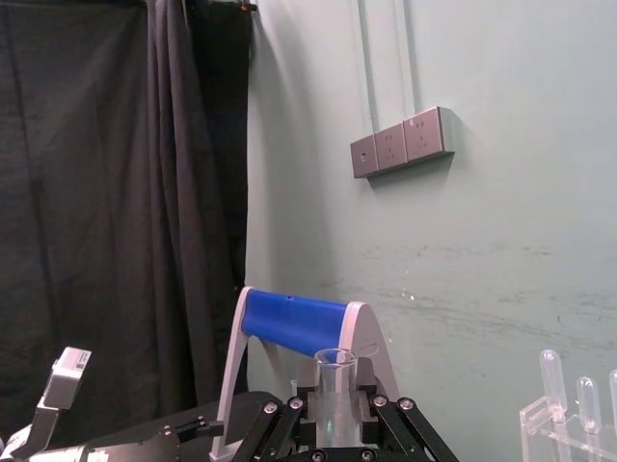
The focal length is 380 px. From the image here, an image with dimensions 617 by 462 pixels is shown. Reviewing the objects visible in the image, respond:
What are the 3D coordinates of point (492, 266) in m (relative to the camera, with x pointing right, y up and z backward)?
(0.323, -0.052, -0.678)

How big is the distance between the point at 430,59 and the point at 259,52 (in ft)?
2.55

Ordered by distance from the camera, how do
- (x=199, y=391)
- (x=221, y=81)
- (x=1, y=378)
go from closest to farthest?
(x=199, y=391) → (x=1, y=378) → (x=221, y=81)

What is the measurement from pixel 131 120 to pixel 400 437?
130.5cm

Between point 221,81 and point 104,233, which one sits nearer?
point 104,233

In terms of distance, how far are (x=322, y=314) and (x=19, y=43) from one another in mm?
1258

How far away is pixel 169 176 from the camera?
1.06 m

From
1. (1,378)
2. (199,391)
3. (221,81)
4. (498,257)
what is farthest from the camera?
(221,81)

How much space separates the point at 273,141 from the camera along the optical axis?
4.275ft

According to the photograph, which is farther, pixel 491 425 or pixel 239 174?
pixel 239 174

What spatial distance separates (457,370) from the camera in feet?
2.47

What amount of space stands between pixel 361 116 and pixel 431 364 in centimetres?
59.8

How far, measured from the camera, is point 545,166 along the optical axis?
594mm

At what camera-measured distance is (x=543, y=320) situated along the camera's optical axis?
61.0cm

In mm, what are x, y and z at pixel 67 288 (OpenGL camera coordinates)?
(-732, -154, -1128)

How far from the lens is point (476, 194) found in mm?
695

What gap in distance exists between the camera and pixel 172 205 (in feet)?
3.46

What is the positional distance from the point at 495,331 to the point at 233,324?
18.25 inches

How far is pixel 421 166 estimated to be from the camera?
0.79 meters

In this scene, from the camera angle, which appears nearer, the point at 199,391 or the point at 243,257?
the point at 199,391

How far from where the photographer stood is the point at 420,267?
0.81 metres

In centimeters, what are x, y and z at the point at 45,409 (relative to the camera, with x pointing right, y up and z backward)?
(-24.6, -16.0, -34.8)

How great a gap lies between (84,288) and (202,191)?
0.51 m
